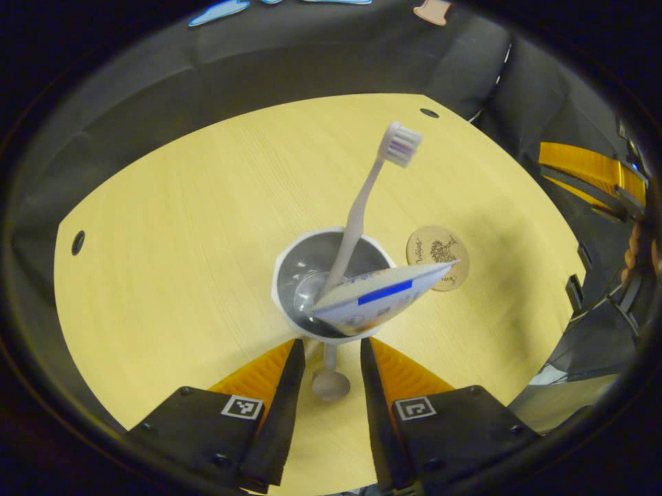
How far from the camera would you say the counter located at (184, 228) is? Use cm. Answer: Approx. 25.5 cm.
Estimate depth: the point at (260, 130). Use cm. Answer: Approx. 36.6 cm.
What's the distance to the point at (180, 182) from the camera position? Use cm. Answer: Approx. 29.4 cm.
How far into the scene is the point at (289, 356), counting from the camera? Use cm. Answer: Approx. 12.0 cm.
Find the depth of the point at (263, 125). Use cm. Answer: Approx. 37.6 cm.
